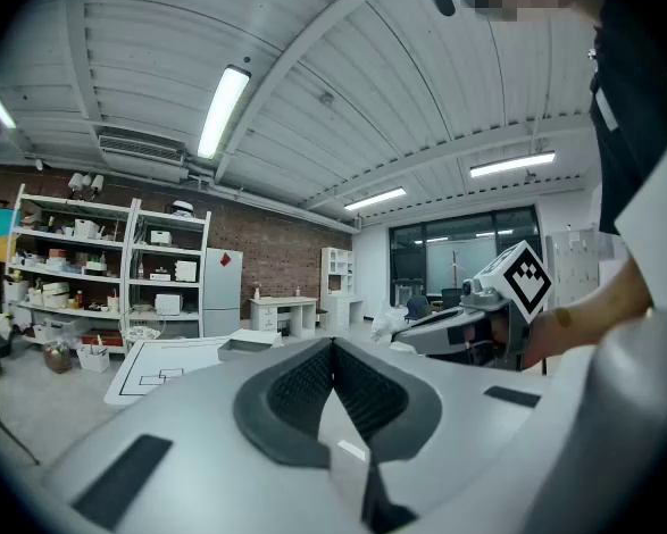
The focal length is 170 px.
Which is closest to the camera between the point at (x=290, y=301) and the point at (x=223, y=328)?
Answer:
the point at (x=223, y=328)
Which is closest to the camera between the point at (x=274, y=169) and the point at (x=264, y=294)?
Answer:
the point at (x=274, y=169)
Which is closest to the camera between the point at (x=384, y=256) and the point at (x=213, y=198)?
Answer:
the point at (x=213, y=198)
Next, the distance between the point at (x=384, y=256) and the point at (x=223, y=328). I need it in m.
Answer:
3.88 meters
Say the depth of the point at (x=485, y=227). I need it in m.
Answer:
3.01 meters
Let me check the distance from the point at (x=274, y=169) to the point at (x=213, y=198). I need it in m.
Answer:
1.24 meters
